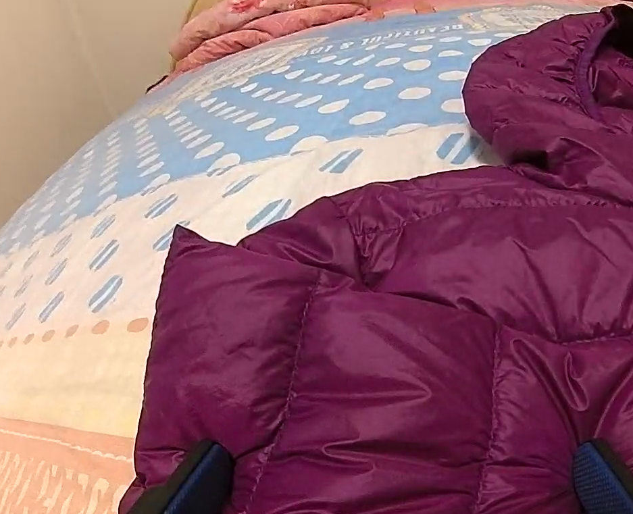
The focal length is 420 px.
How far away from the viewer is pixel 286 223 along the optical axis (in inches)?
6.90

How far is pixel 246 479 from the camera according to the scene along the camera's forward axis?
0.094 meters

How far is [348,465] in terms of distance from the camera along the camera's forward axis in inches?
3.31

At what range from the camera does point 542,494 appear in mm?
75

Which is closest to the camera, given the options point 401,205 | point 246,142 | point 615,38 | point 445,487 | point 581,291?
point 445,487

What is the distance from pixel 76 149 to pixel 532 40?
1.975 meters

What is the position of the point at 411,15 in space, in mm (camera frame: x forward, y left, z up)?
(780, -175, 531)

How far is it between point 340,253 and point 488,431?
8.5 cm

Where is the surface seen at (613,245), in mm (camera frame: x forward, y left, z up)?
(109, -93, 7)

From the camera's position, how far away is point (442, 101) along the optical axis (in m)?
0.298

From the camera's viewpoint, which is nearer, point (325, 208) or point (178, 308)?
point (178, 308)

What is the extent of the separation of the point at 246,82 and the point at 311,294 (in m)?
0.556

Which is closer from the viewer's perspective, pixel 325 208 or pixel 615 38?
pixel 325 208

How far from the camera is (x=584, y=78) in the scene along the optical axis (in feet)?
0.686

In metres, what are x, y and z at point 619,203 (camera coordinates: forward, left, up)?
(0.125, -0.110, 0.024)

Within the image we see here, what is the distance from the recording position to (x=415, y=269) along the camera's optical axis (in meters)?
0.133

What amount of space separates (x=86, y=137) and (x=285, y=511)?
6.974 ft

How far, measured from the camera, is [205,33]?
1027mm

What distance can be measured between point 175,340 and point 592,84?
27.3 cm

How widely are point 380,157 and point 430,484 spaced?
20.0 cm

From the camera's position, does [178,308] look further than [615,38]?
No

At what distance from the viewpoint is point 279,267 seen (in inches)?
4.72

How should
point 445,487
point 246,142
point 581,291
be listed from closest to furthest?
point 445,487 → point 581,291 → point 246,142
